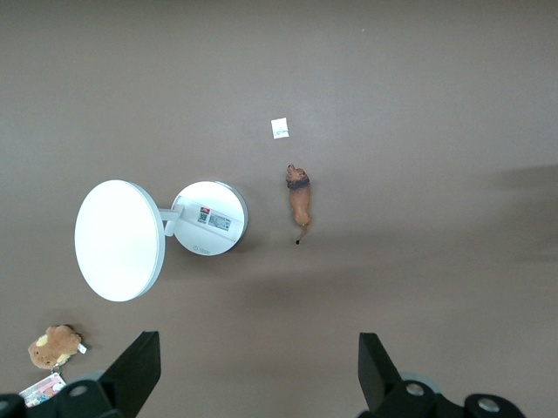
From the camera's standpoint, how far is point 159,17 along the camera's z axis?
1.722 feet

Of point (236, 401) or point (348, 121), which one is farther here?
point (236, 401)

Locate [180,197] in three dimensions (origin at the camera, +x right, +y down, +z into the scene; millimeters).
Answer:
(-159, -24, 527)

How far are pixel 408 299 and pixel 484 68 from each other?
1.249 ft

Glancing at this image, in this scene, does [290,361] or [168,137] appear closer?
[168,137]

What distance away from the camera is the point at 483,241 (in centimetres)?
54.3

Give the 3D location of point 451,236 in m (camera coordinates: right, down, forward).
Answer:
(0.274, 0.038, 0.544)

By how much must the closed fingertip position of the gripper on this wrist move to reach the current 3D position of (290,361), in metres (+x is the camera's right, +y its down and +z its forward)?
(0.026, 0.197, 0.420)

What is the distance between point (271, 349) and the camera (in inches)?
22.96

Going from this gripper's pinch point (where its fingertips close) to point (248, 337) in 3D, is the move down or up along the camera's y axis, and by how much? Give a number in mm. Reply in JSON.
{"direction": "down", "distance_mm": 153}

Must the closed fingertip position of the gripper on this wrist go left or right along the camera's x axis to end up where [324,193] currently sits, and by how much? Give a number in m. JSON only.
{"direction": "right", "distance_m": 0.080}

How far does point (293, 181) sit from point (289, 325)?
25.7 cm

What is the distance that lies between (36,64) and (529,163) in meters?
0.803

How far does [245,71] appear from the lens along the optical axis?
529 millimetres

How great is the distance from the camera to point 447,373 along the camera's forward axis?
0.571 m

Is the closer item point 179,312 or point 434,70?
point 434,70

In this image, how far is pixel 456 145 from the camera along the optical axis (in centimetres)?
52.7

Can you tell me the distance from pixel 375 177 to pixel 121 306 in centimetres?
48.5

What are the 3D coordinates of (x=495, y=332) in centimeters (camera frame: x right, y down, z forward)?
(35.7, 20.0, 55.9)

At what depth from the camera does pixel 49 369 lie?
23.97 inches

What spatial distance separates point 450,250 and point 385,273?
0.110 meters

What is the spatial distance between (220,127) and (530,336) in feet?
2.024

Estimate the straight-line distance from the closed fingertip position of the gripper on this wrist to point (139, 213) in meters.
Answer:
0.196

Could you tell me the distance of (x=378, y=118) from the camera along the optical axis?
0.527 m

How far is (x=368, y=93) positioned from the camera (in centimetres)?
52.4
